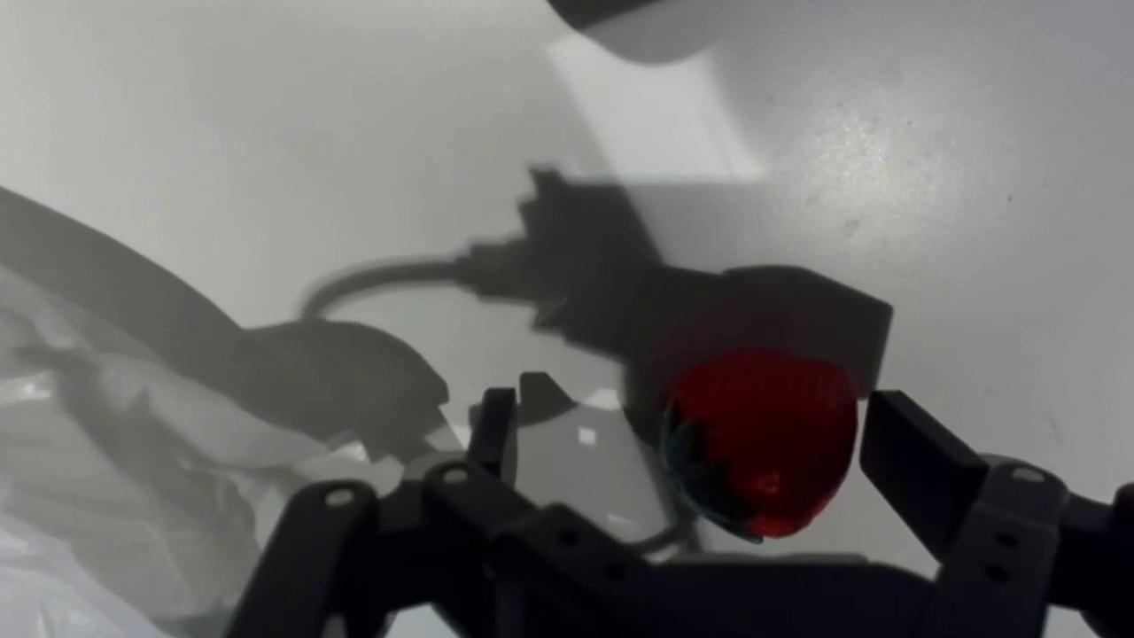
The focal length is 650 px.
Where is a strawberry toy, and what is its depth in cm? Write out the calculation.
Position in the image: (780, 425)
Opposite edges: (662, 422), (848, 466)
Size in pixels = √((848 - 662)² + (466 - 422)²) = 191 px
Actual size ≈ 4.3 cm
Distance from the camera = focal length × actual size / size in pixels = 650 × 4.3 / 191 = 14.6 cm
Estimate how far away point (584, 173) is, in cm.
16.1
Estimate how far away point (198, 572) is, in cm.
14.0
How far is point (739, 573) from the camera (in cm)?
9.3
